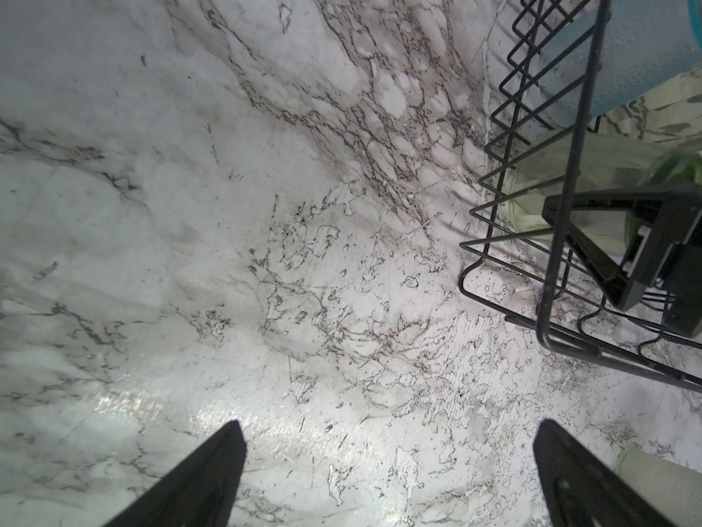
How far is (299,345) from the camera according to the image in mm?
206

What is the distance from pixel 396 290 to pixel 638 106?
28.8cm

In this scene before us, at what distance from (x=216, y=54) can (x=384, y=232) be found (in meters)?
0.144

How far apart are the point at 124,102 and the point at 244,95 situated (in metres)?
0.059

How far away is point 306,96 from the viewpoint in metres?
0.202

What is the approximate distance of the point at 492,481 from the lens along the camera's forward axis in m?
0.273

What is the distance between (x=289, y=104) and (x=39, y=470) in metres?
0.226

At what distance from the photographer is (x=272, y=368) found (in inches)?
7.90

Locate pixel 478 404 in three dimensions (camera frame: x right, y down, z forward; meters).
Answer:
(0.122, 0.125, 0.263)

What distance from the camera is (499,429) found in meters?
0.273

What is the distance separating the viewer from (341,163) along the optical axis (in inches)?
8.32

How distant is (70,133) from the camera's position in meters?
0.166

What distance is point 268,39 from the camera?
0.193 meters

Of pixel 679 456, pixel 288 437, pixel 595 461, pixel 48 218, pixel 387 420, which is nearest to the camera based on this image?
pixel 595 461

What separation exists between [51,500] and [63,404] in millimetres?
46

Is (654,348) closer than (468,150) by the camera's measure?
No

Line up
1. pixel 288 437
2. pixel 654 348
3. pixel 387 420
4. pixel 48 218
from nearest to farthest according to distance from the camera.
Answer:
pixel 48 218 < pixel 288 437 < pixel 387 420 < pixel 654 348

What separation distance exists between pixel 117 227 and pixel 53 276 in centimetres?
3.5

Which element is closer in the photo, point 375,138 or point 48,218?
point 48,218

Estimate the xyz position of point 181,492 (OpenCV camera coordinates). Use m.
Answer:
(-0.036, 0.047, 0.068)

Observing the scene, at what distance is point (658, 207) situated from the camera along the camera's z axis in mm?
124

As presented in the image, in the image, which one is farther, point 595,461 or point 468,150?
point 468,150

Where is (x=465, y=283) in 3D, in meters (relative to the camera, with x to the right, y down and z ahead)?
(0.104, 0.017, 0.253)
